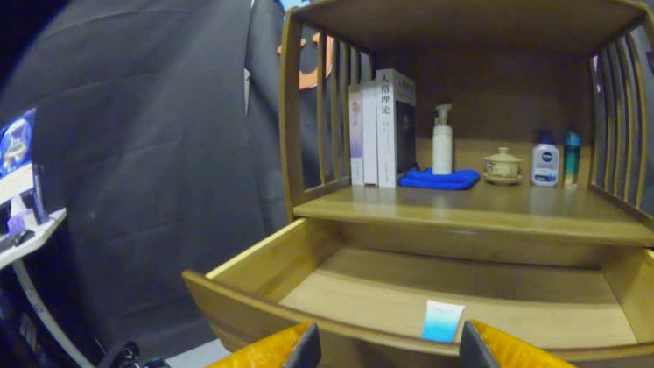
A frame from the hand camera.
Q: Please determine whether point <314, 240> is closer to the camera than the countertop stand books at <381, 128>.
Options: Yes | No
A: Yes
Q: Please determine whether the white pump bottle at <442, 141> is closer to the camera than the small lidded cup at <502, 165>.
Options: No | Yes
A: No
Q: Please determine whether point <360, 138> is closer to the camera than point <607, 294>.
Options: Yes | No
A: No
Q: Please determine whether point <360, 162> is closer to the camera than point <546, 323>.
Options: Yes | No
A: No
